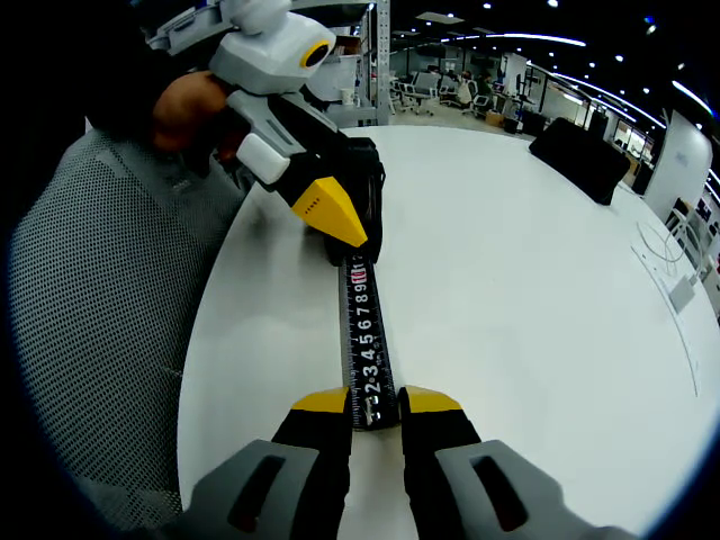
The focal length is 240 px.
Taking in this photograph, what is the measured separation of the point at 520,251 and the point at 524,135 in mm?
4434

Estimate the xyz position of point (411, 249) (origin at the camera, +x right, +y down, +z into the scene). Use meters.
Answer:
(0.036, -0.023, 0.201)

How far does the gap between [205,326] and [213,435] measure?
0.284 ft

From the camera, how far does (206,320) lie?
0.519 ft

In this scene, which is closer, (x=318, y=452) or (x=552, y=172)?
(x=318, y=452)

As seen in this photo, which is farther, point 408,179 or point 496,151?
point 496,151

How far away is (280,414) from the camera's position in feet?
0.382

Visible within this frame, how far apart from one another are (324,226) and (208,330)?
0.121 m

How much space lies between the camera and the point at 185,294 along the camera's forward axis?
0.588 ft

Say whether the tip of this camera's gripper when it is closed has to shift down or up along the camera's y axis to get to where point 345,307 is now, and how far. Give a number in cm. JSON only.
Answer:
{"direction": "up", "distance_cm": 4.2}

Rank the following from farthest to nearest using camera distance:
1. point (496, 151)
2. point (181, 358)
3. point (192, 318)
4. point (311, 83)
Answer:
point (311, 83)
point (496, 151)
point (192, 318)
point (181, 358)

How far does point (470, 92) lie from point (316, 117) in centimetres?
474.8

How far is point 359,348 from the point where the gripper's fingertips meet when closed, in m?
0.024

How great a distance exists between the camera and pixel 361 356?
0.411 ft

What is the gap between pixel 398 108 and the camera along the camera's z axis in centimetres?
316.8

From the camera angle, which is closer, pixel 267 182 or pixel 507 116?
pixel 267 182

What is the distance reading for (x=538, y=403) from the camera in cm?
11.0

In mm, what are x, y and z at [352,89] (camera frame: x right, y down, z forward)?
(-77, -885, 877)

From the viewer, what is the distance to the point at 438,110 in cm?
335.8

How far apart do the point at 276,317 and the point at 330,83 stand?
1.169 metres

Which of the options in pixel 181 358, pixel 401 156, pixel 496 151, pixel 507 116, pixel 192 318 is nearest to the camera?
pixel 181 358

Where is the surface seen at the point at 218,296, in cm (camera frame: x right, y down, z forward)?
(-12.7, 1.7, 17.3)

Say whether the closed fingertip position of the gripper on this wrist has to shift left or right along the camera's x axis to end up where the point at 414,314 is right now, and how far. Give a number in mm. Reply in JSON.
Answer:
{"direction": "right", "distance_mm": 27}

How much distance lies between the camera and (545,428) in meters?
0.098

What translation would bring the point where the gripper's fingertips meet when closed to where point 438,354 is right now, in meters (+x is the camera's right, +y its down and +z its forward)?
(0.039, -0.012, 0.015)

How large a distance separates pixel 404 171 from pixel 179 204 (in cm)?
28.3

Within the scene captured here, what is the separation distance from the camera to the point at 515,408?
0.111 metres
